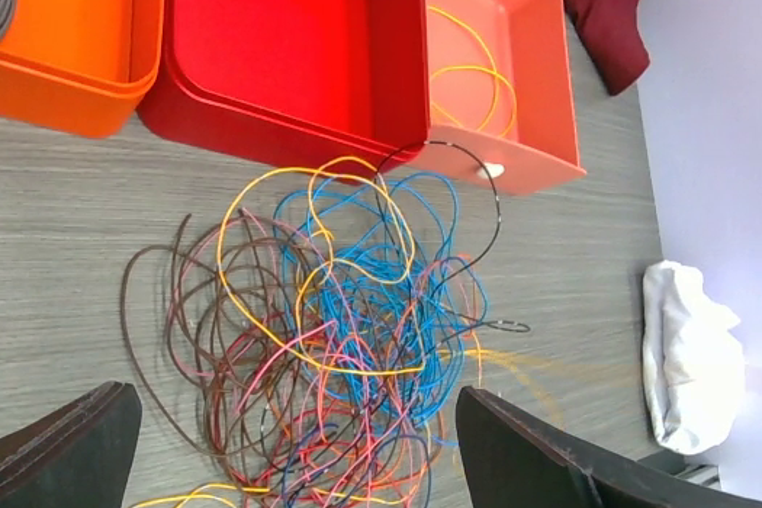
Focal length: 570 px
The orange tray at (64, 50) lies at roughly twelve inches from the camera.
Judging by eye, the white cloth is twenty-four inches from the camera.
The true length of the white cloth, not its pixel size, is eight inches.
